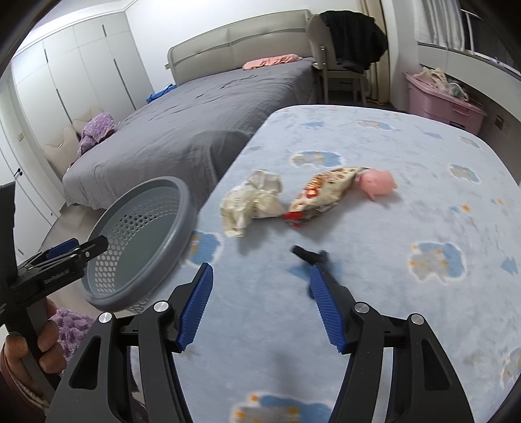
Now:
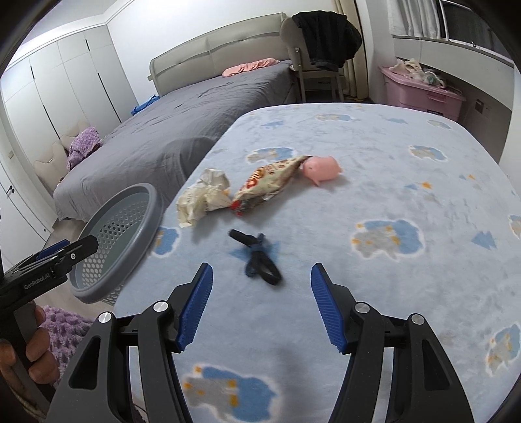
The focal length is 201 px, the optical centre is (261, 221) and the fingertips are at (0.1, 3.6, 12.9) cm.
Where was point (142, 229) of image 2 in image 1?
[175, 233]
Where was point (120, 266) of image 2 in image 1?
[149, 275]
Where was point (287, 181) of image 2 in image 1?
[344, 193]
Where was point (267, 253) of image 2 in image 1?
[331, 272]
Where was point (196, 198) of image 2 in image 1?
[246, 203]
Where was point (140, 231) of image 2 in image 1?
[173, 235]
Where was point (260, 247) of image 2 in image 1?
[324, 266]
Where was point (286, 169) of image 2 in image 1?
[345, 180]
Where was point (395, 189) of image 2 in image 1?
[441, 210]
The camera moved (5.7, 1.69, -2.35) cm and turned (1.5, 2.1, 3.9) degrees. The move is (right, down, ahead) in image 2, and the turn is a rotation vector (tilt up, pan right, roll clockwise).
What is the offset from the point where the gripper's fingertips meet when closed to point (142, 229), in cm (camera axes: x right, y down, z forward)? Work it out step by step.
Same point in image 1: (175, 233)
Lens distortion: too large to triangulate
Estimated depth ~ 25.1 cm
Right of the camera ~ -17.1 cm
Down from the camera ~ 1.1 cm
From the fingertips = (right, down, depth) - fingertips = (-17.1, 1.1, 25.1) - (0.1, 3.6, 12.9) = (-17.2, -2.5, 12.2) cm
Between the fingers? no
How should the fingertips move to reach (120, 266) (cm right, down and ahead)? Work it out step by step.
Same point in image 1: (149, 275)
Lens distortion: noticeable, but triangulation still works here
Corrected for the turn = (149, 275) rotated by (-1.5, -2.1, -3.9) degrees = (142, 290)
Shift in y = 290 - 266 = 24 px
Pixels from centre = 290 - 221 = 69 px
Depth = (focal length * move down - pixels from centre * move ahead) / shift = (201 * 1.69 - 69 * (-2.35)) / 24 = (339.69 - (-162.15)) / 24 = 501.84 / 24 = 20.9 cm
Right of the camera ~ -18.3 cm
Down from the camera ~ 5.8 cm
From the fingertips = (right, down, depth) - fingertips = (-18.3, 5.8, 20.9) - (0.1, 3.6, 12.9) = (-18.4, 2.2, 8.0) cm
Between the fingers? no
